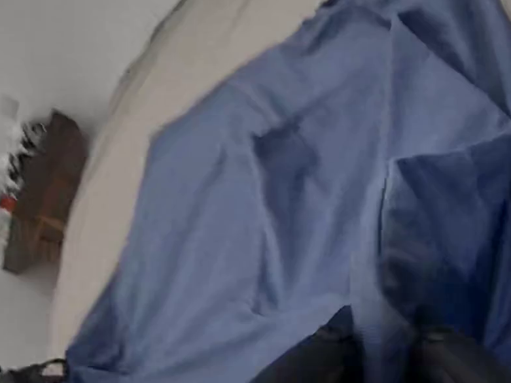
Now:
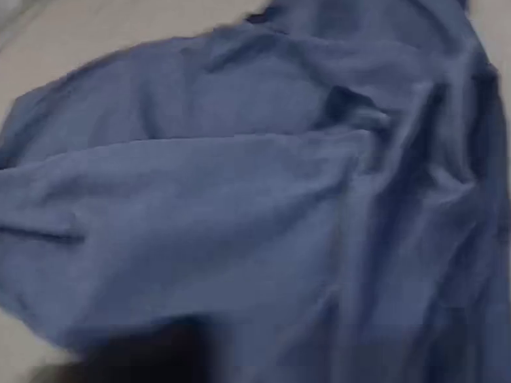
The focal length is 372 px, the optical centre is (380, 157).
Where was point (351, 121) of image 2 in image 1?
[417, 37]
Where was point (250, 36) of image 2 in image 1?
[328, 17]
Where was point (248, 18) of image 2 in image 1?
[322, 6]
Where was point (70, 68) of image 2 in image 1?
[190, 106]
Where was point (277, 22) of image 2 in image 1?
out of view
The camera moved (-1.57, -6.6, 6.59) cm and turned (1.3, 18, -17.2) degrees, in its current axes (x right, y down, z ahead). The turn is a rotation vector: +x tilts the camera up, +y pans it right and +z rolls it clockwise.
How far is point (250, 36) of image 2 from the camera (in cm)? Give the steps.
Same point in image 1: (328, 17)
Lens distortion: too large to triangulate
Depth ≈ 28.0 cm
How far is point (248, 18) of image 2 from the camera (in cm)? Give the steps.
Same point in image 1: (322, 6)
Lens distortion: too large to triangulate
Depth ≈ 29.9 cm
